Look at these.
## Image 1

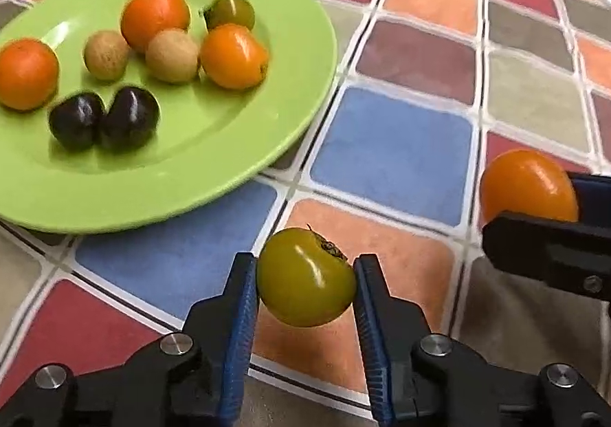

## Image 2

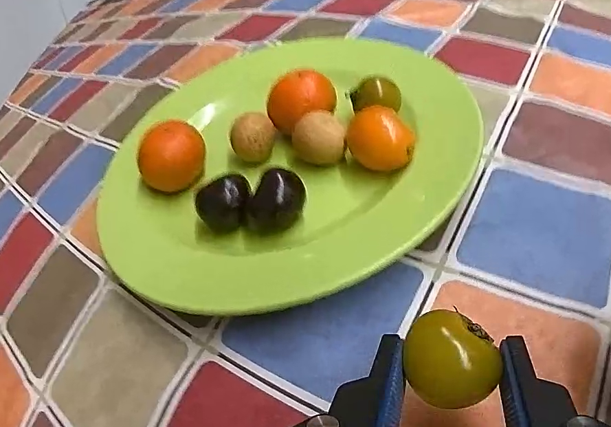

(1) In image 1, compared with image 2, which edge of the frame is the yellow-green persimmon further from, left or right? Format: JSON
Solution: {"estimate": "right"}
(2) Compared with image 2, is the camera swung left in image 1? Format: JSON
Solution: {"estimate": "no"}
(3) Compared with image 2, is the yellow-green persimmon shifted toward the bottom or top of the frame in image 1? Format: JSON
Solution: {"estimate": "top"}
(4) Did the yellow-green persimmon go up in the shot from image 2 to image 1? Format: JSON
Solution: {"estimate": "yes"}
